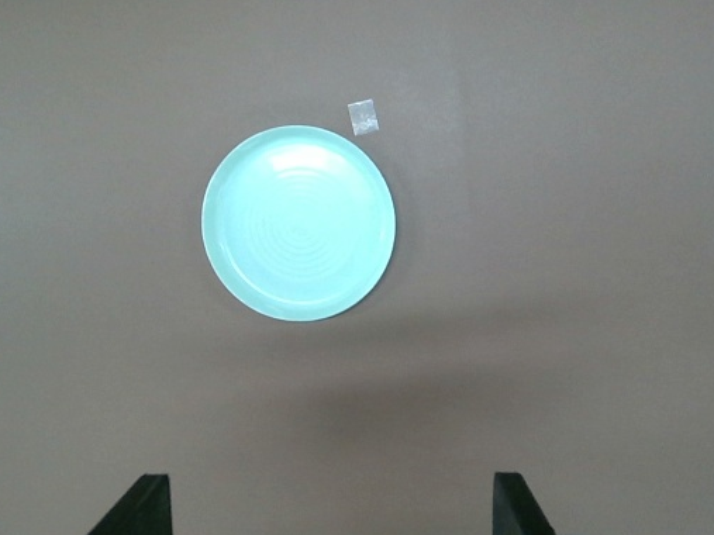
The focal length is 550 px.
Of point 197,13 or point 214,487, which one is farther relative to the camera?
point 214,487

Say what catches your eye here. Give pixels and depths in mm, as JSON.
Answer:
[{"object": "pale green plate", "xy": [299, 223], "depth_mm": 530}]

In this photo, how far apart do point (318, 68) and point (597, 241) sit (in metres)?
0.31

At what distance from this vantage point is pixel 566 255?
0.52m

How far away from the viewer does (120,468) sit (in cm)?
57.8

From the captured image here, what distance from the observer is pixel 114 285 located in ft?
1.81

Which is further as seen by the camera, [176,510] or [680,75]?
[176,510]

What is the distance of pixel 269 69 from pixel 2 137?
0.27 meters

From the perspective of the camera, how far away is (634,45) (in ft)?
1.61

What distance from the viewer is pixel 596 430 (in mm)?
539

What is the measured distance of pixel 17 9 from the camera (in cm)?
52.3

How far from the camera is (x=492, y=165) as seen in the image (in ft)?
1.69

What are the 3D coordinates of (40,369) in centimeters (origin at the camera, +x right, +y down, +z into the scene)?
(-33.0, 10.7, 56.9)

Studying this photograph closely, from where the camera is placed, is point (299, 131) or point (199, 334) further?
point (199, 334)

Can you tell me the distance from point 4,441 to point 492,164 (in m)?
0.58

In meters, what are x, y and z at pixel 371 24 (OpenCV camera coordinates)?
(0.013, -0.223, 0.505)

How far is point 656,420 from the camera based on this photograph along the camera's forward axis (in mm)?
533

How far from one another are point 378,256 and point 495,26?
237 millimetres
